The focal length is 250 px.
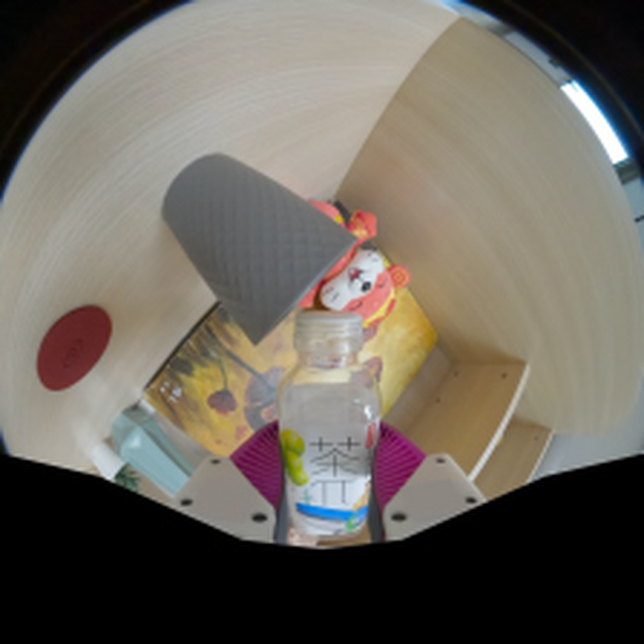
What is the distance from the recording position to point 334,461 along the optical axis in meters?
0.109

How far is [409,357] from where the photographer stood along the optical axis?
1.751 feet

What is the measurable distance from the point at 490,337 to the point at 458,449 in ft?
0.762

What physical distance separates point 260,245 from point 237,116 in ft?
0.292

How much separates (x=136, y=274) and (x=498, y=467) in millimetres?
890

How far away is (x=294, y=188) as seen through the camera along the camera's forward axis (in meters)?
0.276

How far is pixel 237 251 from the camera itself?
0.108 meters

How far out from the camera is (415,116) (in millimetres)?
212

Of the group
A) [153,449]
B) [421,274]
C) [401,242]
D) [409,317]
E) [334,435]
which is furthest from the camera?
[409,317]

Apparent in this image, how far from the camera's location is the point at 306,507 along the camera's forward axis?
111mm

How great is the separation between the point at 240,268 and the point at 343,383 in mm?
71

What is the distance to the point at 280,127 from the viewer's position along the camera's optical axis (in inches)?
5.72

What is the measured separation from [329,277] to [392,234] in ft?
0.548

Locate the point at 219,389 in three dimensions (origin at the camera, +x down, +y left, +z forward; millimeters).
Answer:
(111, 167, 374)

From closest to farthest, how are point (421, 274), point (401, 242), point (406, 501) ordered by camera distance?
point (406, 501) → point (401, 242) → point (421, 274)

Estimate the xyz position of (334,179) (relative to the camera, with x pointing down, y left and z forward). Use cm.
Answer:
(-23.2, -2.0, 36.7)

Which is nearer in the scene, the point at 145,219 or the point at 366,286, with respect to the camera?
the point at 145,219

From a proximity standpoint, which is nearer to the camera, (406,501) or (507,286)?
(406,501)

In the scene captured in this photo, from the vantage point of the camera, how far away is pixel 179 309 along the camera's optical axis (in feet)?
0.888

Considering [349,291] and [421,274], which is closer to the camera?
[349,291]

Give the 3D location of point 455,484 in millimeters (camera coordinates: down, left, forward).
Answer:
(64, -52, 72)

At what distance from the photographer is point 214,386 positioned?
0.370m

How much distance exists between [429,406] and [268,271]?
595mm
